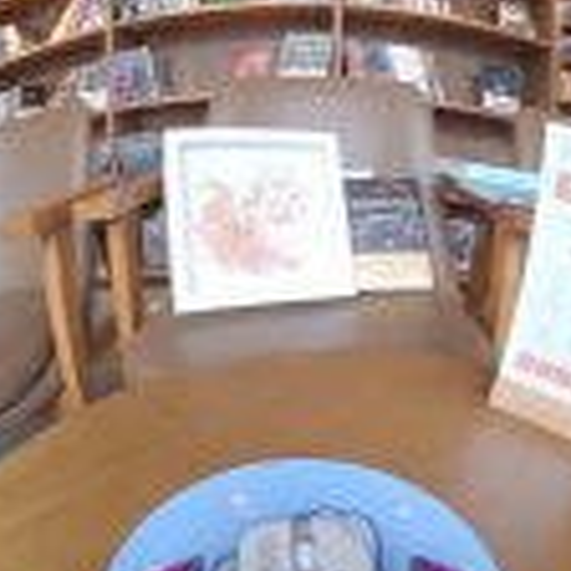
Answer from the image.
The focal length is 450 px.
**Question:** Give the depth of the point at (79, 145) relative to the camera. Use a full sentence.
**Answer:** The camera depth at the point at (79, 145) is 85.3cm.

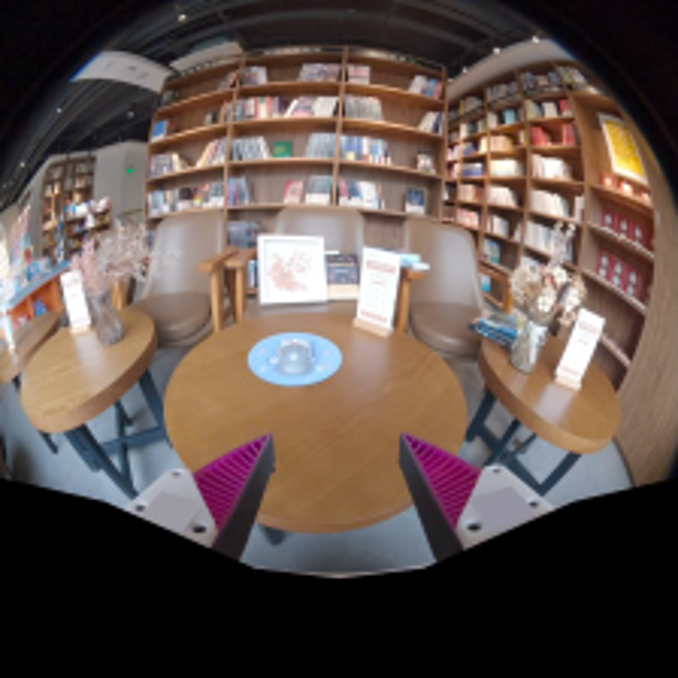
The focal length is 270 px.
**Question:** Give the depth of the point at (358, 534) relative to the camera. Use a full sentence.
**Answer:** The camera depth at the point at (358, 534) is 65.2cm.

